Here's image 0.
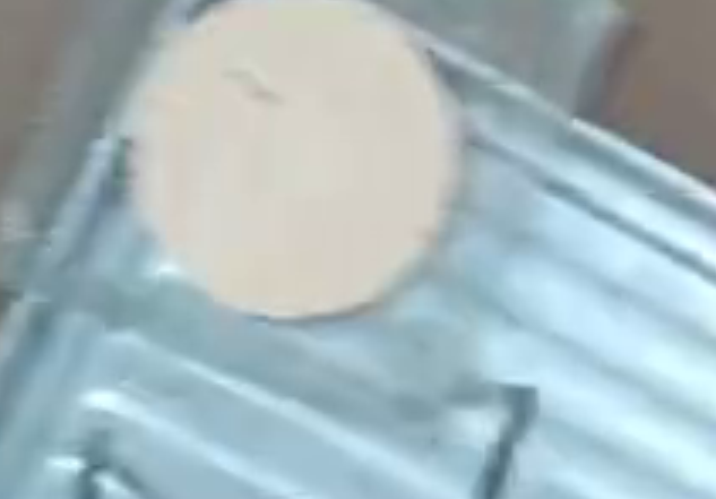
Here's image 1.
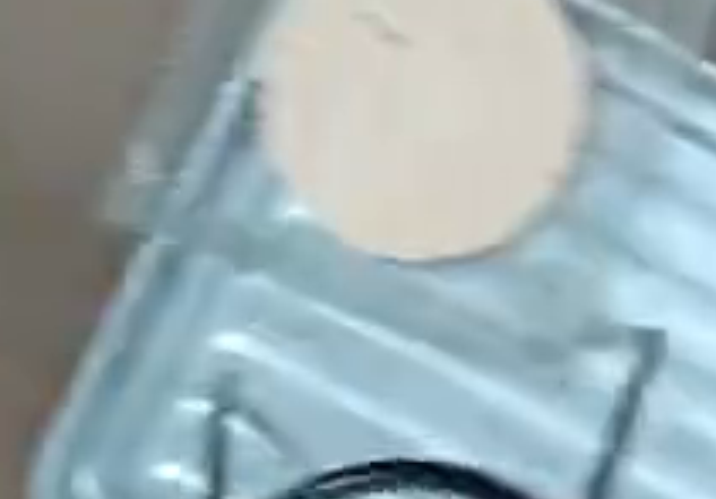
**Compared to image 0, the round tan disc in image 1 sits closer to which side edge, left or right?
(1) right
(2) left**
1

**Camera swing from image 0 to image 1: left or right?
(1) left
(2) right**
1

